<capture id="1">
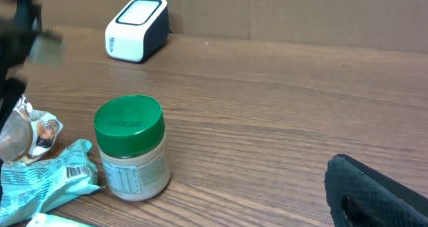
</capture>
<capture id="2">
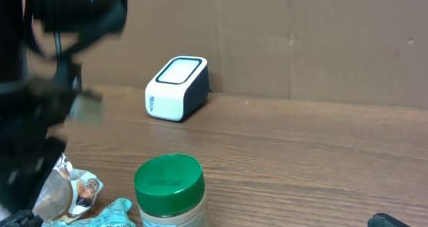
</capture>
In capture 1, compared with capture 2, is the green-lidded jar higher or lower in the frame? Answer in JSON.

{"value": "higher"}

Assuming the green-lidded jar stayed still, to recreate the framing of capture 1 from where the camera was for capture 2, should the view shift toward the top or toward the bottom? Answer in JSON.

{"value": "toward the bottom"}

